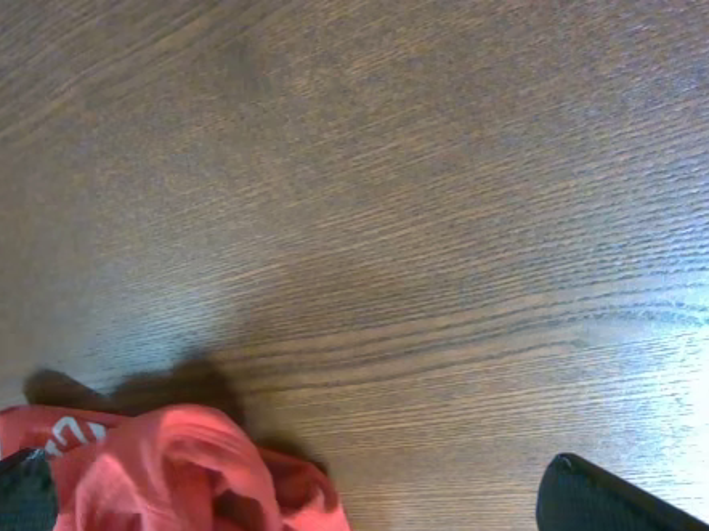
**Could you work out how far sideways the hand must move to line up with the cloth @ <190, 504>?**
2.1 inches left

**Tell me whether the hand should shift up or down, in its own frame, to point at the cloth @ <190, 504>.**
down

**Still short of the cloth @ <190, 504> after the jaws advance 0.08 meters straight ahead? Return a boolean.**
true

